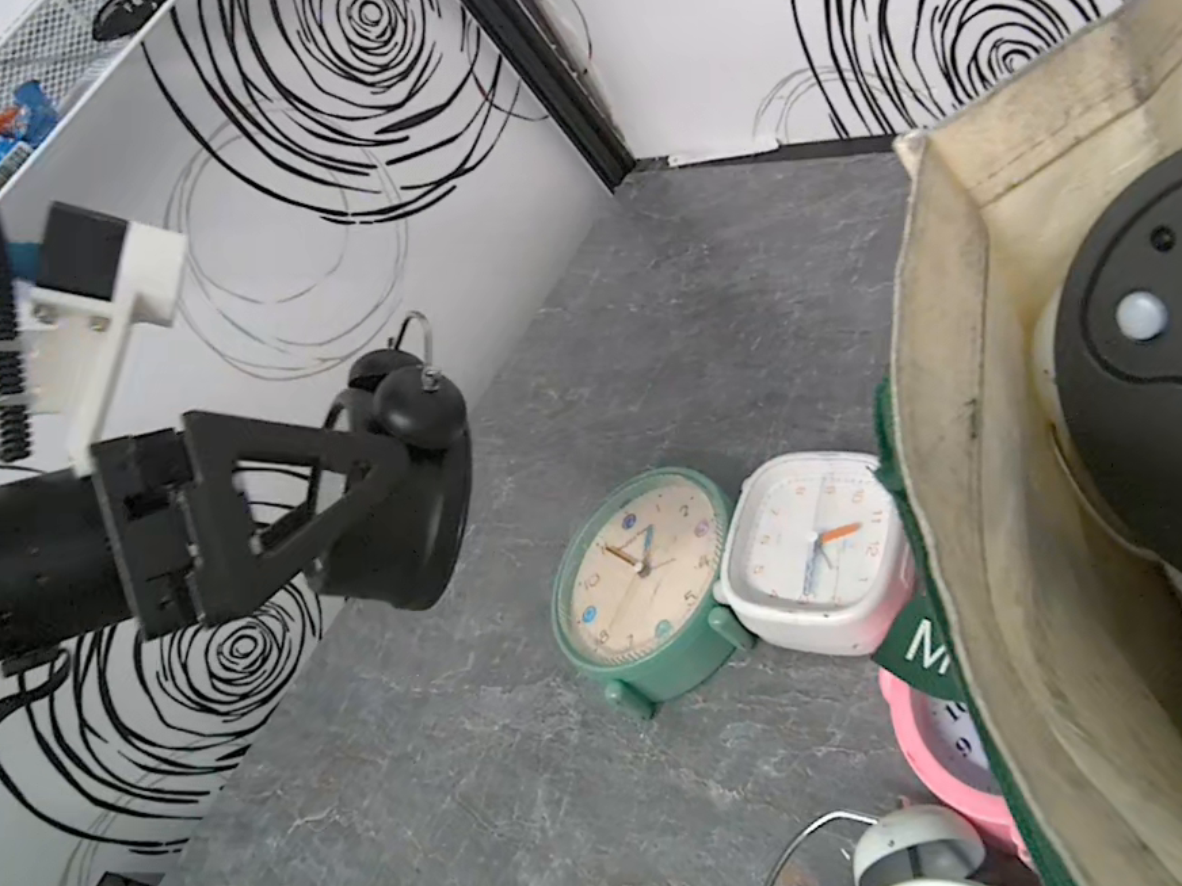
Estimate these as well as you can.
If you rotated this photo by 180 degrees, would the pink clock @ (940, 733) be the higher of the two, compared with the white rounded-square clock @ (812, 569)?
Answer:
yes
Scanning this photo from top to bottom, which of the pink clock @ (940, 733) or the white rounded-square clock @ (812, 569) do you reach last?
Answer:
the pink clock
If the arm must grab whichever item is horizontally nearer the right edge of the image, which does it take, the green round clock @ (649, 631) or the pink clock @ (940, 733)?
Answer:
the pink clock
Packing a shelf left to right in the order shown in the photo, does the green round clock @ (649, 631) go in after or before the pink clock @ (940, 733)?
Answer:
before
